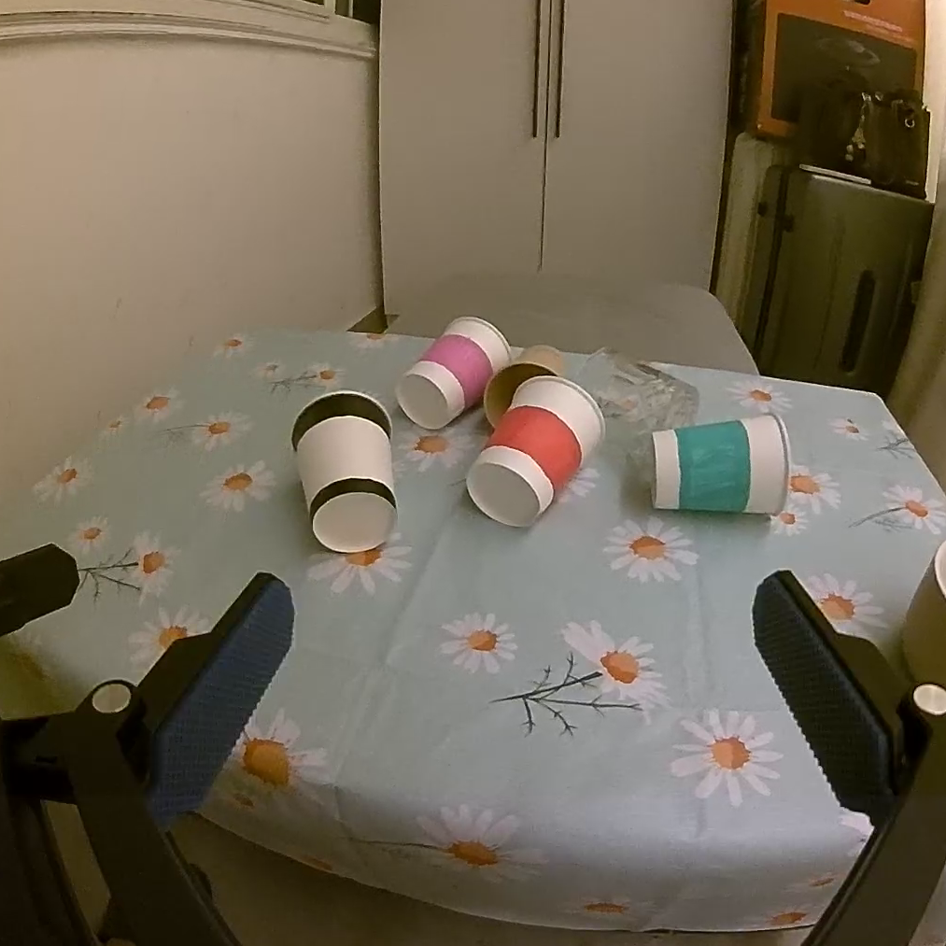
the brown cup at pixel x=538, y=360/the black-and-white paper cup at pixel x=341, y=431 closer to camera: The black-and-white paper cup.
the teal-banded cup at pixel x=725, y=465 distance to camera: 358 mm.
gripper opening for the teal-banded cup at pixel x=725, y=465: 60 mm.
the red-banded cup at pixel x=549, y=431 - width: 59 mm.
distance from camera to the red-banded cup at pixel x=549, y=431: 377 mm.
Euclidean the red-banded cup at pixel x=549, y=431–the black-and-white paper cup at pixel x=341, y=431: 136 mm.
